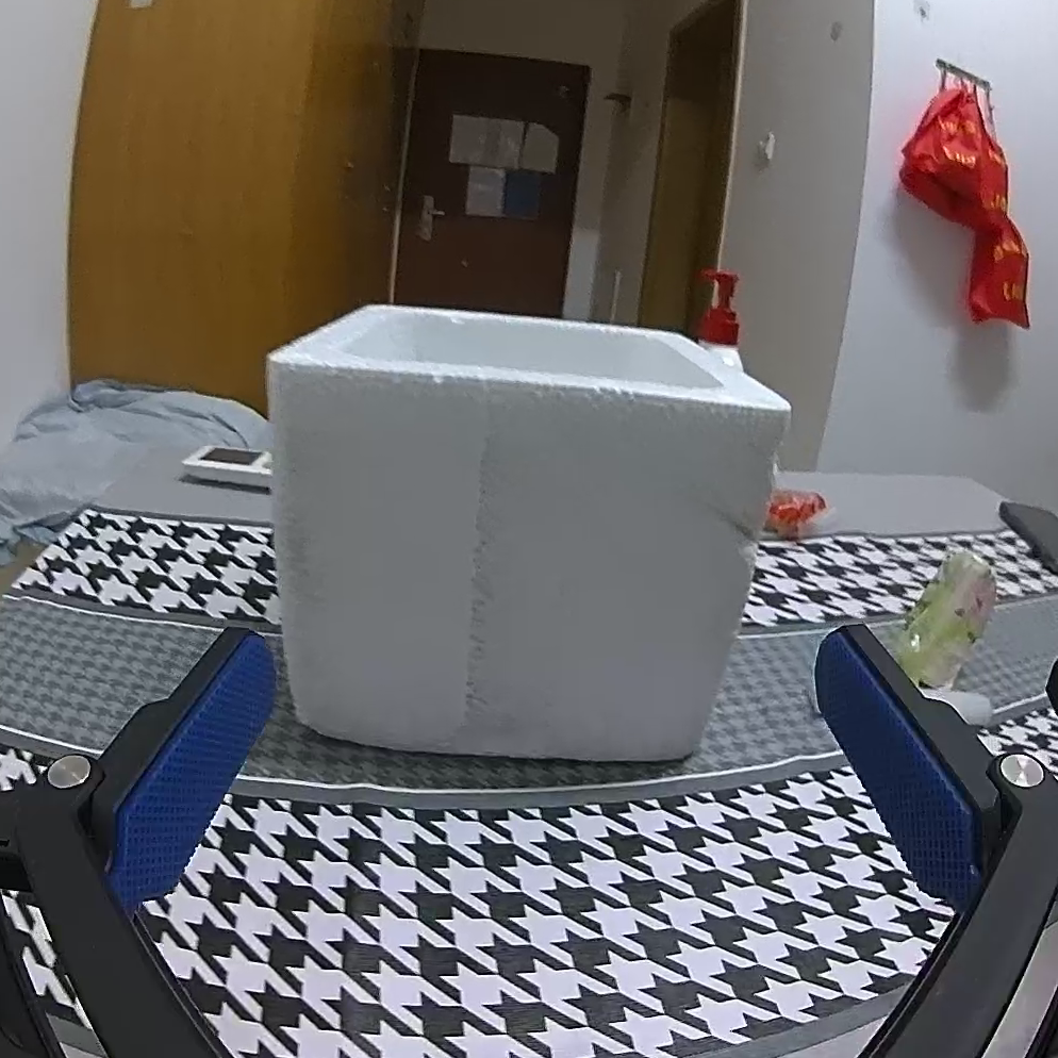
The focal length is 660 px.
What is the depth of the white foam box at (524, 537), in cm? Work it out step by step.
Actual span ≈ 17.0 cm
Edge pixels: (274, 518), (753, 555)
Span in pixels = sqrt((753 - 274)^2 + (555 - 518)^2) = 480 px
Distance from the camera = focal length * actual span / span in pixels = 660 * 17.0 / 480 = 23.4 cm
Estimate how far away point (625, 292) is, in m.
3.189
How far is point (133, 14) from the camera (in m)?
1.050
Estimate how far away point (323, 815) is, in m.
0.208
